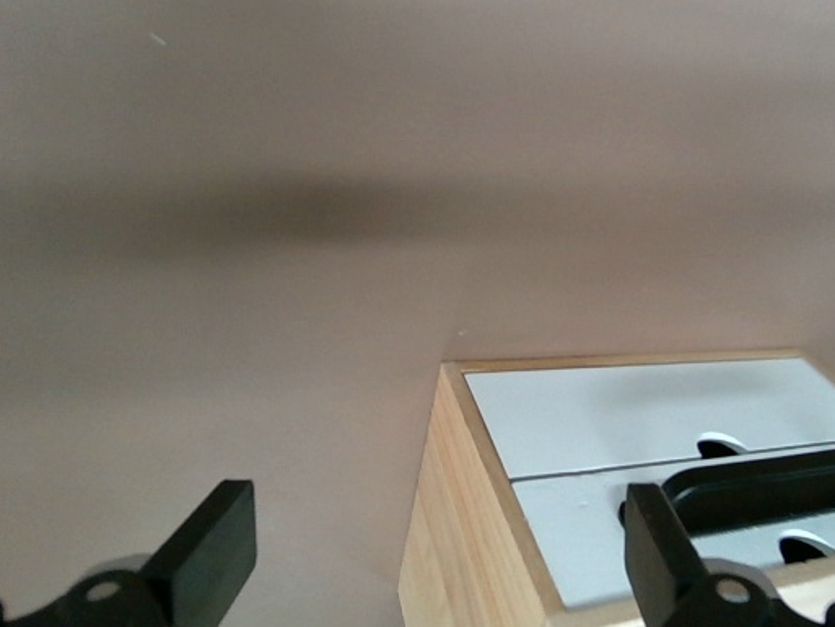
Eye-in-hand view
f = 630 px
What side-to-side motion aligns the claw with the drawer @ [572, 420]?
Estimate: 7.0 cm to the right.
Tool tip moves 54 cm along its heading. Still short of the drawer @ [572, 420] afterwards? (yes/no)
no
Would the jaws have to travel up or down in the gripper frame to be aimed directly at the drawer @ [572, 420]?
You'd move down.
